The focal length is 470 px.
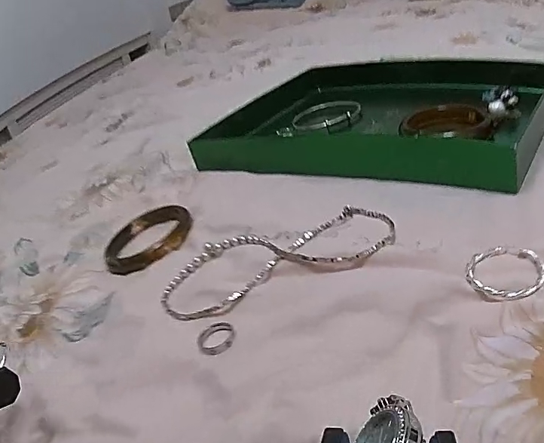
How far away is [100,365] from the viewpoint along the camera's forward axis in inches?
10.01

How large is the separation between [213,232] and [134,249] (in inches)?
2.81

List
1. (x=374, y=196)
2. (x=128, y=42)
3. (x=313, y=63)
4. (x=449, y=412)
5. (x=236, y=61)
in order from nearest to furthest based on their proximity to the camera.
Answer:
(x=449, y=412) < (x=374, y=196) < (x=313, y=63) < (x=236, y=61) < (x=128, y=42)

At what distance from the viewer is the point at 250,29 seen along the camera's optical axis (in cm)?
150.6

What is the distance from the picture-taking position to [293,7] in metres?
1.517

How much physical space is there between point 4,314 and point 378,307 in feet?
1.053

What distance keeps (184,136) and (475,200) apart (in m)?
0.389

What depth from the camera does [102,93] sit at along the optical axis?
1382mm

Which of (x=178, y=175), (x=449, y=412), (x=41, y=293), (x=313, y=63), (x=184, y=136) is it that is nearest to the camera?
(x=449, y=412)

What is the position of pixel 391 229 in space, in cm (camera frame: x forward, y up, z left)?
(26.3, -0.4, -6.9)

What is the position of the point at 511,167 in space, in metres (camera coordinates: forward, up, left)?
(0.255, 0.038, -0.142)

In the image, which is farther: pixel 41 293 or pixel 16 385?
pixel 41 293

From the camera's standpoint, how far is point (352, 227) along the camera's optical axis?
277 millimetres

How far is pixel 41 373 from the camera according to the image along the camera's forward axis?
0.270m

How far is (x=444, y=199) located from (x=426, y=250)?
55mm

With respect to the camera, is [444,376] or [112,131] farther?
[112,131]

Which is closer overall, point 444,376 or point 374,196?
point 444,376

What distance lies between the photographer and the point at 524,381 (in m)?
0.151

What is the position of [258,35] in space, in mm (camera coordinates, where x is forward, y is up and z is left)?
(1315, 553, 64)

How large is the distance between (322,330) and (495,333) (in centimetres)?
8.1

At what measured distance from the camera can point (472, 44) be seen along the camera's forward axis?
2.055 ft

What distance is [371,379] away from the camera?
18.1 cm

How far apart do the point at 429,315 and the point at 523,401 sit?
64 millimetres
